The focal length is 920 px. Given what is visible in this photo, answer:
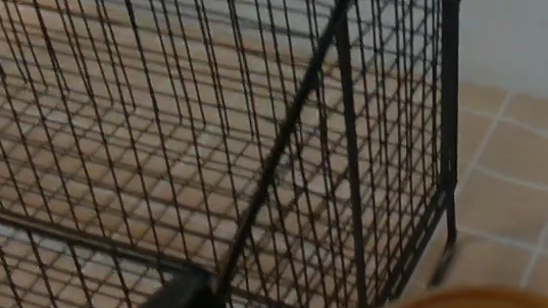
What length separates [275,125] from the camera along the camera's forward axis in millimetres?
561

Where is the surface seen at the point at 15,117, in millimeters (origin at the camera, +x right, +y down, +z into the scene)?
(-153, -23, 591)

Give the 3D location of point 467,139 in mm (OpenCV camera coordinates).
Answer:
(108, -8, 513)

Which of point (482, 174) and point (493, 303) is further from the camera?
point (482, 174)

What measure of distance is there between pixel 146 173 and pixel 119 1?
17.1 cm

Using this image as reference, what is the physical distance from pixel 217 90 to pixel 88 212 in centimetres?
10.5

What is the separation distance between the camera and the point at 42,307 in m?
0.47

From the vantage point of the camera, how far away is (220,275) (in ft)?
0.76

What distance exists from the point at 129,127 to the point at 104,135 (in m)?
0.01

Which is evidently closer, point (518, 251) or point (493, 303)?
point (493, 303)

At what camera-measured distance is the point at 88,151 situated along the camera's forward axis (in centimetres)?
57.1

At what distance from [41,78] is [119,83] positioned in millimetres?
56

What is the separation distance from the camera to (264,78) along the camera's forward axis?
596 mm

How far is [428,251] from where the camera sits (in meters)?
0.45

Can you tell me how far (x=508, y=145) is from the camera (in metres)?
0.50

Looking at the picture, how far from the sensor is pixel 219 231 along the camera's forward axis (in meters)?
0.50
